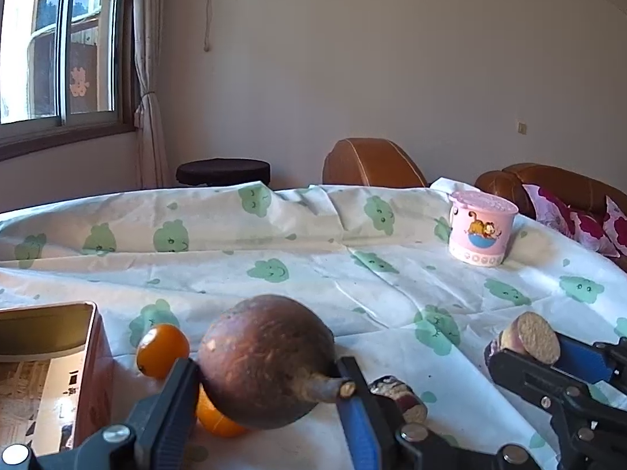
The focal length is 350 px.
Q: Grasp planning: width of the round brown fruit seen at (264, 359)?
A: 4.6 cm
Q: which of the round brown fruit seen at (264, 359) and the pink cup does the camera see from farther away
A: the pink cup
